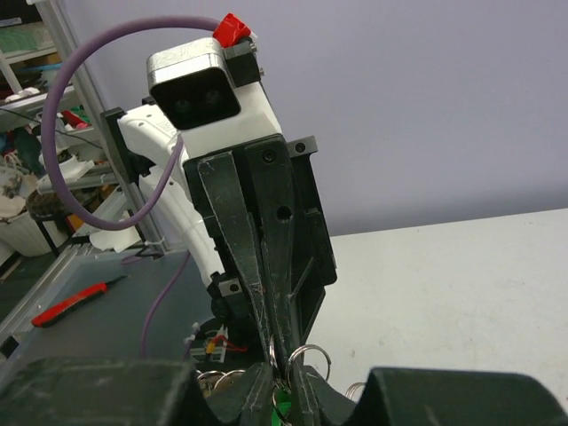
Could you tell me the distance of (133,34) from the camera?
61.9 centimetres

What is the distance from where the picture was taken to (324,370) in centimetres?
50.2

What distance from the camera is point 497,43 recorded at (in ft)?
1.923

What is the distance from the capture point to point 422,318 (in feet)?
1.803

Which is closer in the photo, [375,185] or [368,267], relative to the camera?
[368,267]

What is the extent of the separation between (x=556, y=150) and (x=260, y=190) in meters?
0.754

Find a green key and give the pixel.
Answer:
(282, 410)

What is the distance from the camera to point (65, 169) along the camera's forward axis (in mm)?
1295

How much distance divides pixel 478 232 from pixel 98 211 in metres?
1.028

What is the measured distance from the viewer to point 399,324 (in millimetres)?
547

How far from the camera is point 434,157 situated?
27.74 inches

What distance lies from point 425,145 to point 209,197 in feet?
2.022

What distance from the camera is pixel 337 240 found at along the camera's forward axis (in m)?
0.759

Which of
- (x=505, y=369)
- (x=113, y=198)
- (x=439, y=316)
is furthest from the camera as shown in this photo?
(x=113, y=198)

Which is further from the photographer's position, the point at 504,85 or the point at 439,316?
the point at 504,85

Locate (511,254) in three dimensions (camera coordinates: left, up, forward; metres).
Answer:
(-0.417, -0.078, 0.629)

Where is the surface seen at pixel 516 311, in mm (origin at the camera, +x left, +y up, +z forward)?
(-358, -153, 526)

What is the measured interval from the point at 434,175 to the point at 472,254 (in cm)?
17.8
